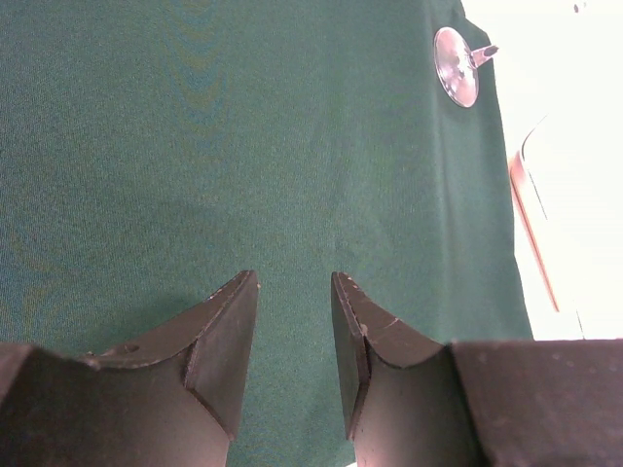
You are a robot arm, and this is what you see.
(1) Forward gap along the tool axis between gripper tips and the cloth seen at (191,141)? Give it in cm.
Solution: 7
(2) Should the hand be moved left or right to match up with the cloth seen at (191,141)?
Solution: left
